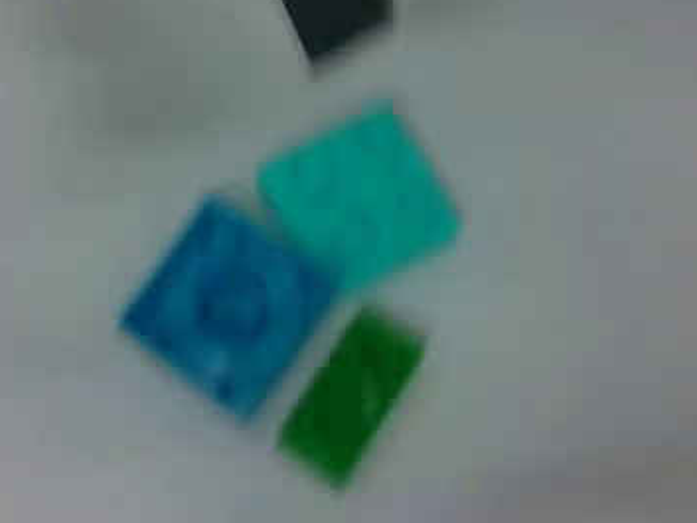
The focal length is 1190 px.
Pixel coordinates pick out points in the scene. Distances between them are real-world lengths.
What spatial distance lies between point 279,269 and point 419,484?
0.05 metres

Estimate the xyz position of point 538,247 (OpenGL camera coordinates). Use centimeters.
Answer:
(3.9, 0.3, -24.9)

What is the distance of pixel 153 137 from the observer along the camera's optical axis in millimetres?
249

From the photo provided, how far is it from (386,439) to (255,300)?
0.122ft

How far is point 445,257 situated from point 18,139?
9.2 centimetres

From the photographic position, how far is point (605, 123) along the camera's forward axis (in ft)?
0.85

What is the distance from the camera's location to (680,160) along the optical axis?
0.26 m

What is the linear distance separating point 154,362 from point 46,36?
0.08 m

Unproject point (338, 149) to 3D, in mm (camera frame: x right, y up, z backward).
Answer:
(-2, 23, -241)

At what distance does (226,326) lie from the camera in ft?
0.75

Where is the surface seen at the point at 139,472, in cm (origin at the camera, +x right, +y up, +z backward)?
(-4.0, -4.1, -23.0)

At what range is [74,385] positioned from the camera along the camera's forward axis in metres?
0.23

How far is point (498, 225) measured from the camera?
0.25 meters

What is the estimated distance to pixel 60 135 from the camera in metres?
0.25

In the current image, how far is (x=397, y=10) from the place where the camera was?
0.26 meters

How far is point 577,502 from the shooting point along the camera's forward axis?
235 millimetres

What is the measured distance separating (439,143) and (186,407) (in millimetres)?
77

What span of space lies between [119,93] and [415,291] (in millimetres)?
75
